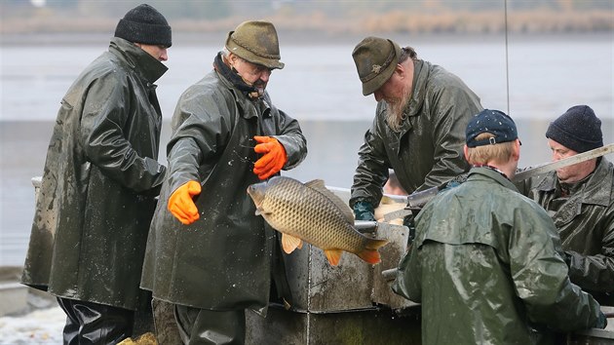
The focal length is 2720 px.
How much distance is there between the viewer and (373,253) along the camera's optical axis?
13.0 meters

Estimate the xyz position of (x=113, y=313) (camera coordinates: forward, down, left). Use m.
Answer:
(15.11, 0.78, 1.08)

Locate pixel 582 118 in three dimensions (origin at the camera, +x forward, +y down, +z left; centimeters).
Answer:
(1373, -27, -139)

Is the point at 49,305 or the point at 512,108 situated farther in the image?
the point at 512,108

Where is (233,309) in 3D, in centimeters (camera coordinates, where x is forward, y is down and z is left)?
(1354, 68, 37)

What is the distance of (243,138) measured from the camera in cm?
1368

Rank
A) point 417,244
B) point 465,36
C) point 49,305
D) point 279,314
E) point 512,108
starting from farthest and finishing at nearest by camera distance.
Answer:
point 465,36 → point 512,108 → point 49,305 → point 279,314 → point 417,244

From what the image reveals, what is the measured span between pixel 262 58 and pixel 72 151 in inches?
69.6

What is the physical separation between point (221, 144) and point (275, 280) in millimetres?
1054

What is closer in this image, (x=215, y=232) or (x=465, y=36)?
(x=215, y=232)

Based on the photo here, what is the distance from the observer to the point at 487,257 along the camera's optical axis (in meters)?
11.2

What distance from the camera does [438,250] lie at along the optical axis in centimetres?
1145

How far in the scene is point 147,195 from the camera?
15141mm

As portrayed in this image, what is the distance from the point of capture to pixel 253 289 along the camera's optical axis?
44.7 feet

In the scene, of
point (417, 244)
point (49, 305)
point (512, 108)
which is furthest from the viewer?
point (512, 108)

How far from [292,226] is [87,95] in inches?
109

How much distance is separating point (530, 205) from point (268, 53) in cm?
286

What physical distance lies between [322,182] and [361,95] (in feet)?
134

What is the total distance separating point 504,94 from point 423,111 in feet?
109

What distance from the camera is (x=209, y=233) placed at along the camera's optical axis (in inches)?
529

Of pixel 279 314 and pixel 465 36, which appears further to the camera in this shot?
pixel 465 36

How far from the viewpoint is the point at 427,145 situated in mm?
15234

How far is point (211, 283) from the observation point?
43.9 ft
